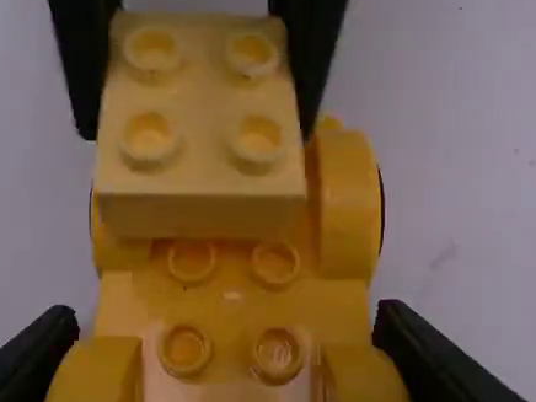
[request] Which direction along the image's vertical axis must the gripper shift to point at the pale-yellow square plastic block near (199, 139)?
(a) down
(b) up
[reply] (b)
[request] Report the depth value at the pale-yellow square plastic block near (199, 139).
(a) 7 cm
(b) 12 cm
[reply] (a)
